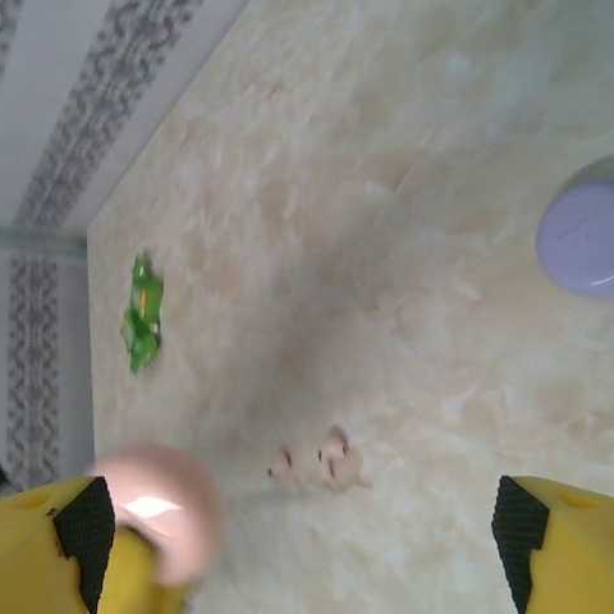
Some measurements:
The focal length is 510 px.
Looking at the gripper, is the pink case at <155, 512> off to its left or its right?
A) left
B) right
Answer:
A) left
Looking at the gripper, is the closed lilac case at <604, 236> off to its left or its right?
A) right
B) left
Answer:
A) right
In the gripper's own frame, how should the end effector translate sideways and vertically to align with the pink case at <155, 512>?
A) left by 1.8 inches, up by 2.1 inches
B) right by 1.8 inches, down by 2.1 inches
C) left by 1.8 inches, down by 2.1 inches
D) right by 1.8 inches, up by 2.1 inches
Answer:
C) left by 1.8 inches, down by 2.1 inches
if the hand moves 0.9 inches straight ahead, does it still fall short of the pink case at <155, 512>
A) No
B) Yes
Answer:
B) Yes
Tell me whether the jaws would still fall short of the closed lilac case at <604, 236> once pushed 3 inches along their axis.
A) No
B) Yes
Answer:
B) Yes
